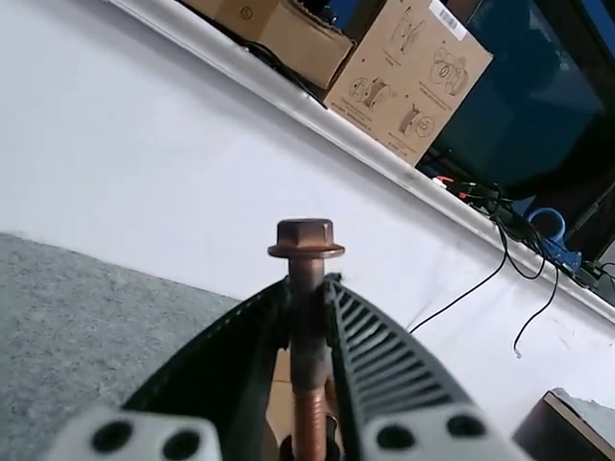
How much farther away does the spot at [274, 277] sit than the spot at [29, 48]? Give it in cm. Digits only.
22.1
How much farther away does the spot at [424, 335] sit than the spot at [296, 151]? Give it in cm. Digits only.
26.6
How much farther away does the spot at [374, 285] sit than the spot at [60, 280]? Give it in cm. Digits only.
27.5
